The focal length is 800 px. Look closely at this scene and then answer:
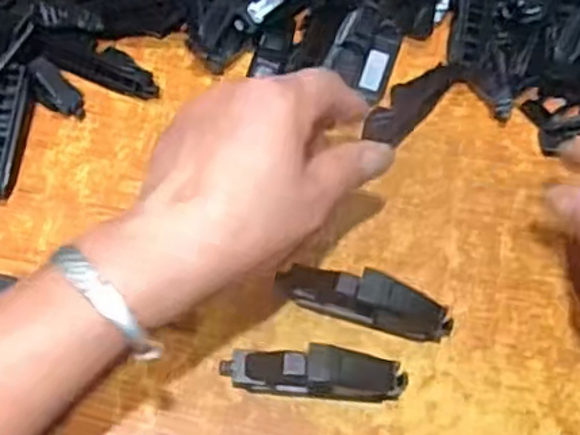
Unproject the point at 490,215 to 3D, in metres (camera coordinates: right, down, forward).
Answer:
(0.101, -0.001, 0.429)

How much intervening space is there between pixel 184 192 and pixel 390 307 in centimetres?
12.2

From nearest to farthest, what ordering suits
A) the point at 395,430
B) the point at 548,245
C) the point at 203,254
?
the point at 203,254, the point at 395,430, the point at 548,245

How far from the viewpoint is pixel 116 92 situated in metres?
0.444

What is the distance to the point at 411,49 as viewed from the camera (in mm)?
477

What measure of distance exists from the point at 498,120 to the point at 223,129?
18.8 centimetres

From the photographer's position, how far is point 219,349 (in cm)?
38.1

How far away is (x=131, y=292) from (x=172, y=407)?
94 millimetres

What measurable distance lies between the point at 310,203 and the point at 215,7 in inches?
6.00

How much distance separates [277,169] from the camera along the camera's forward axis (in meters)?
0.328

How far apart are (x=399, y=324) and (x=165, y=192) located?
13.5 centimetres

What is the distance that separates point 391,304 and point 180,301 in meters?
0.117

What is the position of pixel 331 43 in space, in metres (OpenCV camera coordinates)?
(0.022, -0.095, 0.448)

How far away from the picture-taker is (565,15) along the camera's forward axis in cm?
44.2

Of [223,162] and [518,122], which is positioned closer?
[223,162]

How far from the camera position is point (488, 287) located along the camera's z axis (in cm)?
41.1

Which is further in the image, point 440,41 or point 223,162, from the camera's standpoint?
point 440,41

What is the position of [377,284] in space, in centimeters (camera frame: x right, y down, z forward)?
(4.0, 3.1, 38.2)

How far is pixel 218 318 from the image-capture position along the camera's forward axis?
38.6 centimetres

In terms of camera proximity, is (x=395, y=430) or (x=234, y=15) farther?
(x=234, y=15)

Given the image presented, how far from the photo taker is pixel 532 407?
1.263 ft

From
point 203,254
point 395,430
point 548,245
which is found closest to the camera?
point 203,254

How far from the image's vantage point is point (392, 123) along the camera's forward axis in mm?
445
